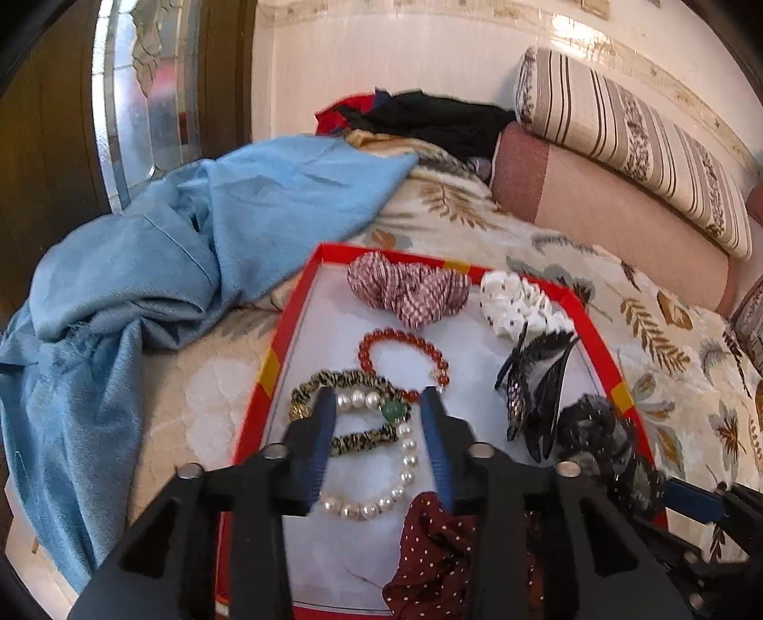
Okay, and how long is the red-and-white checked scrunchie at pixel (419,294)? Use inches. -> 3.8 in
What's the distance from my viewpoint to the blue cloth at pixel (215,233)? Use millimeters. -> 234 mm
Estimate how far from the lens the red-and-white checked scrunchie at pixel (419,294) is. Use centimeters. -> 19.5 cm
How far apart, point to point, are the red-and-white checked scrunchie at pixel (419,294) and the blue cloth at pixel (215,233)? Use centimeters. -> 19.4 cm
